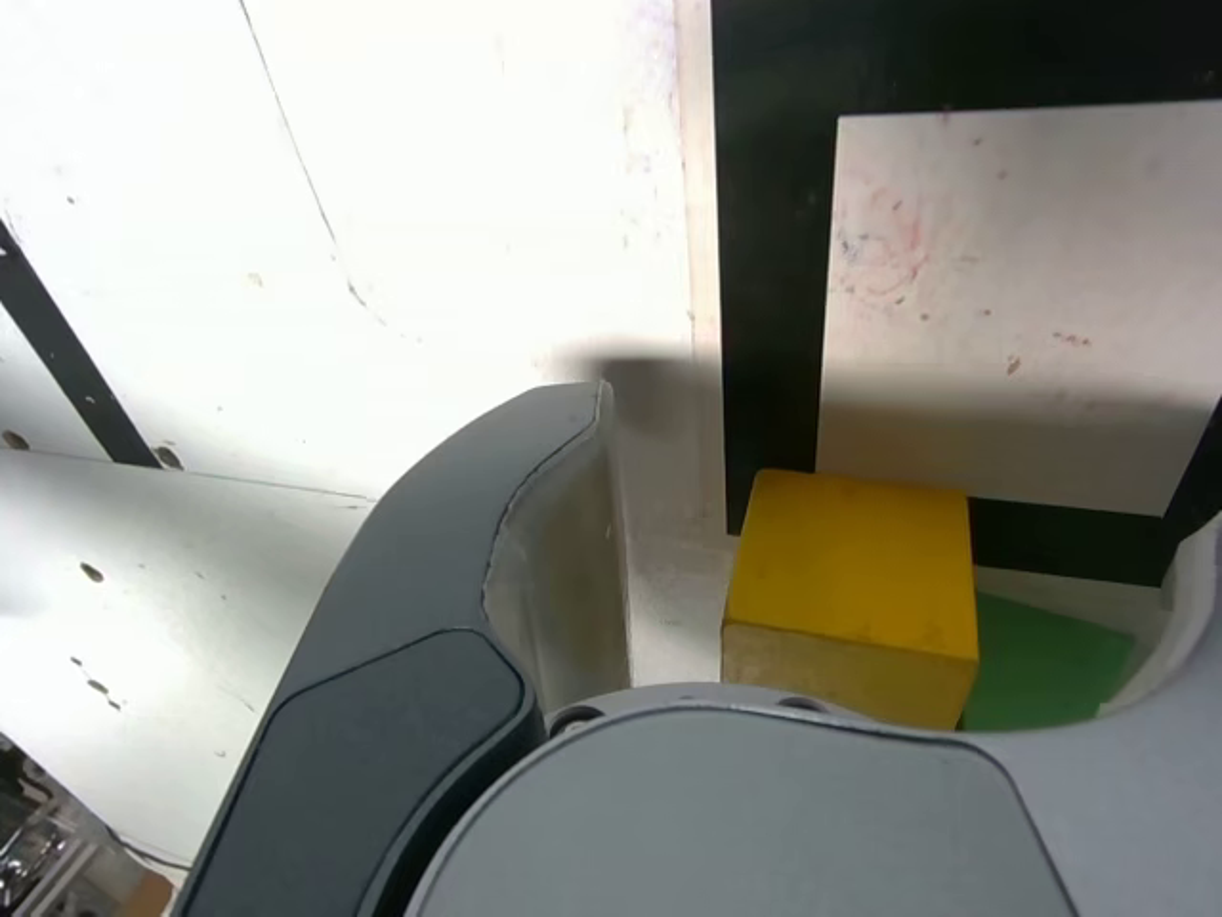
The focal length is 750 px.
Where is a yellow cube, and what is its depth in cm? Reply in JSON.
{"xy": [850, 606], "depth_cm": 12.7}
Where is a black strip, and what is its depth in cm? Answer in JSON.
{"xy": [27, 300], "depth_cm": 19.1}
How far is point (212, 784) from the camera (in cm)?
40.8
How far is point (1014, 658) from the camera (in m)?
0.155
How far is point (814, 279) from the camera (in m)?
0.125
